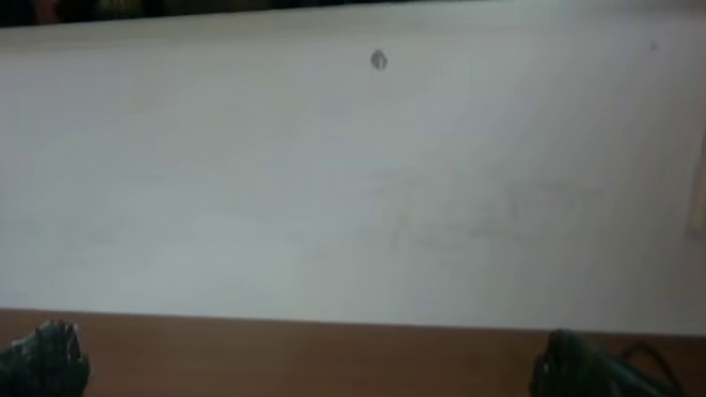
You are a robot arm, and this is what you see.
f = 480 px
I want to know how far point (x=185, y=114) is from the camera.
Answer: Roughly 557 millimetres.
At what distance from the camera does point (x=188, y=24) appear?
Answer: Roughly 524 millimetres.
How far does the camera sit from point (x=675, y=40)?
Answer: Roughly 505 millimetres.
